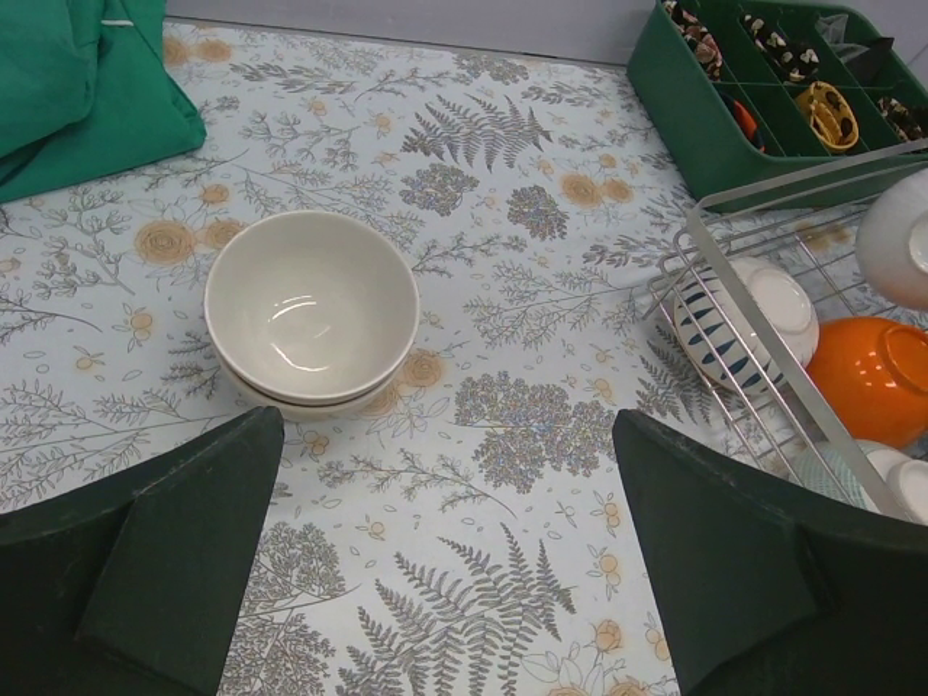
<question>How far forward, along the gripper's axis, is the orange bowl @ column 867, row 369 from the tips of the jaws?
Options: 26.3 cm | 17.8 cm</question>
<answer>17.8 cm</answer>
<question>gripper has to go right for the white bowl @ column 311, row 303?
Options: No | Yes</question>
<answer>No</answer>
<question>How far left or right should I steer the arm to line up with the orange bowl @ column 867, row 369?
Options: left by 30.9 cm | right by 30.9 cm</question>
<answer>right by 30.9 cm</answer>
